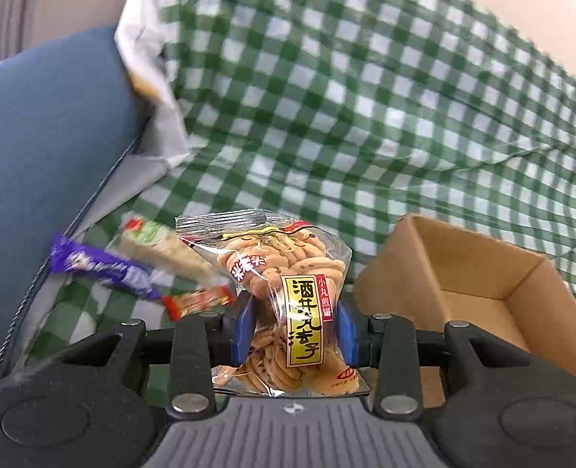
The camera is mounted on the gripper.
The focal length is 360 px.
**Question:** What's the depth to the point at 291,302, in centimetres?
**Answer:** It's roughly 12.8 centimetres from the lens.

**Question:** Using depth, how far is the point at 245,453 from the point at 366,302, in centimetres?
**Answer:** Around 37.3 centimetres, point to point.

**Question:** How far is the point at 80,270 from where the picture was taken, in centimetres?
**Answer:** Roughly 27.4 centimetres from the viewpoint.

